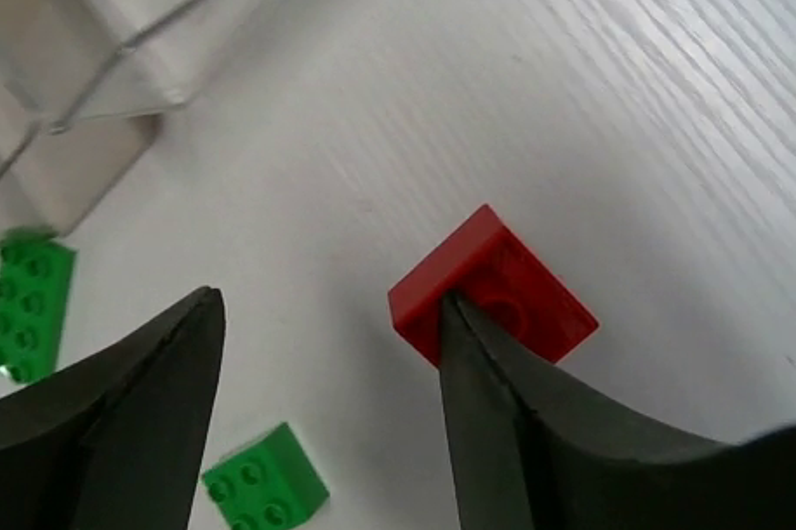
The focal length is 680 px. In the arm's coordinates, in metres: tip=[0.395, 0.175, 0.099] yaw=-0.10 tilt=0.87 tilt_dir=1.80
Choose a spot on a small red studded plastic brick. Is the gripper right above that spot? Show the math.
Small red studded plastic brick: at (494, 291)
Going straight down, the gripper lands at: (426, 263)
Error right in the picture: about 0.035 m
Error up in the picture: about 0.004 m
Picture right, in the arm's axes = (cos(yaw), sin(yaw)) = (cos(-0.10), sin(-0.10)) = (0.995, -0.100)
Picture up, in the arm's axes = (-sin(yaw), cos(yaw)) = (0.100, 0.995)
Move = error right * picture right + error up * picture up = 0.035 * (0.995, -0.100) + 0.004 * (0.100, 0.995) = (0.035, 0.000) m
Goal = tip + move = (0.395, 0.175) + (0.035, 0.000) = (0.430, 0.175) m
Distance to move = sqrt(0.035^2 + 0.000^2) = 0.035 m
Lined up (within 0.02 m)? 0.035 >= 0.02, so no
